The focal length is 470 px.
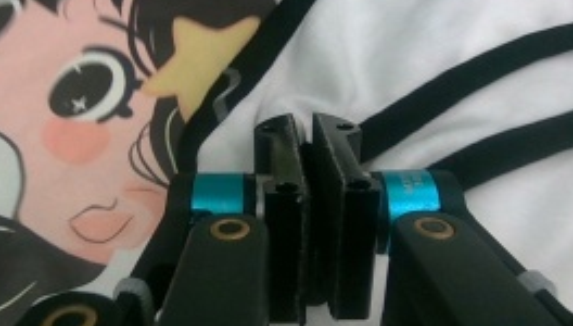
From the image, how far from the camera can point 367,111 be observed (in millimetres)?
126

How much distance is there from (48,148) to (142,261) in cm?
6.7

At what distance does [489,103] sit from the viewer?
0.418ft

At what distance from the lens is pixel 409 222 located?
75 mm

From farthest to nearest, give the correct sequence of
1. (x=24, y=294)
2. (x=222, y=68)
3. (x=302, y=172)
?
(x=222, y=68) > (x=24, y=294) > (x=302, y=172)

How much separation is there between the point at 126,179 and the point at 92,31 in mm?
52

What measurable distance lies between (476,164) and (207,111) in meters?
0.070

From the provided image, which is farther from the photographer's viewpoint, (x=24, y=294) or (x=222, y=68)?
(x=222, y=68)

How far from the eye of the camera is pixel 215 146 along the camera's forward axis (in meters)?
0.116

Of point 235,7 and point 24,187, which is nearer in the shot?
point 24,187

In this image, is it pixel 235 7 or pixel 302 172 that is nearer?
pixel 302 172

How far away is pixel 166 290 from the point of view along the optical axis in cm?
7.4

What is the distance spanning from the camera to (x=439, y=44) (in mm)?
135

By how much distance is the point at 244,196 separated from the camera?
0.086m

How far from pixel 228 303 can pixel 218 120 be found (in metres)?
0.075

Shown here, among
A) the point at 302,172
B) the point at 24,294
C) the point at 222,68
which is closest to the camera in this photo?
the point at 302,172

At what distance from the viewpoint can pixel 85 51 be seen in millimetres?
136

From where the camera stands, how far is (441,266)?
0.214ft

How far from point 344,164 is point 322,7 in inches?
2.87

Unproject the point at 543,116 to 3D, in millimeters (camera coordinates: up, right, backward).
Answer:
(12, 66, -126)

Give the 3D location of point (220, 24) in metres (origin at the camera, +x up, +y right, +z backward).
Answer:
(0.041, -0.020, -0.139)

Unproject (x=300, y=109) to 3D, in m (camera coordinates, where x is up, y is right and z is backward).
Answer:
(0.014, 0.003, -0.124)
